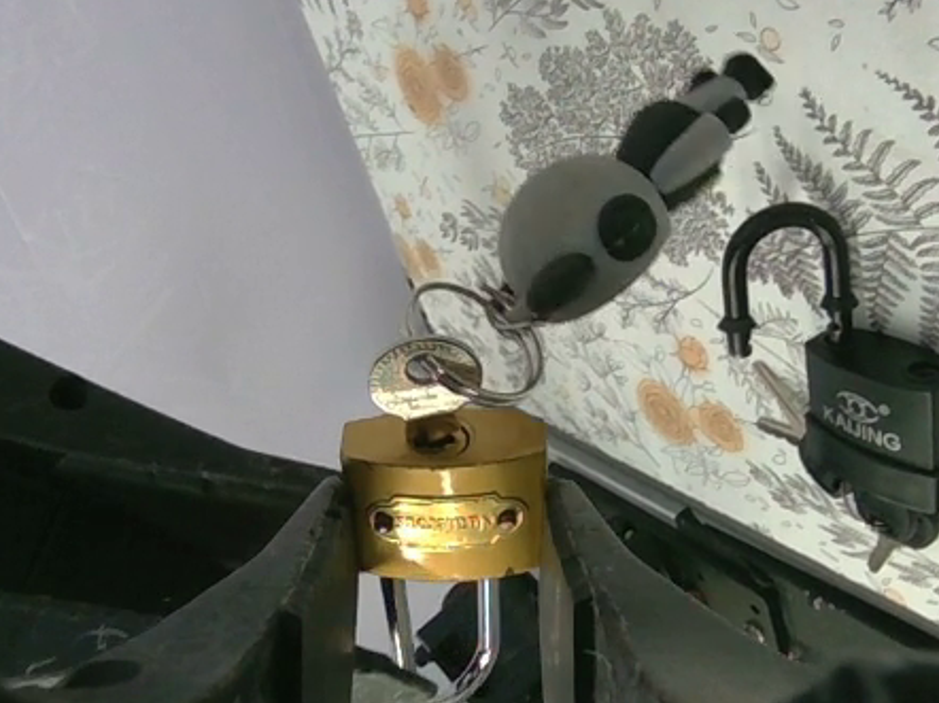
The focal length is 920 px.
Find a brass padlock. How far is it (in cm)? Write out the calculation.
Position in the image: (442, 472)
Edges: (351, 494), (544, 494)
Apparent span = 544 - 351 = 193 px
True span ≈ 2.8 cm
Distance from the camera = focal length * true span / apparent span = 920 * 2.8 / 193 = 13.3 cm
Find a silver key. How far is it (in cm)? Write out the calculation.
Position in the image: (411, 393)
Edges: (370, 379), (481, 379)
Apparent span = 481 - 370 = 111 px
True span ≈ 1.6 cm
Distance from the camera = focal length * true span / apparent span = 920 * 1.6 / 111 = 13.3 cm
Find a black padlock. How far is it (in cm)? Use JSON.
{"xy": [886, 436], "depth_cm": 30.0}
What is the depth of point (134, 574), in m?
0.17
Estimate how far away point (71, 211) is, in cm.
63.0
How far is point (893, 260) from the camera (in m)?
0.29
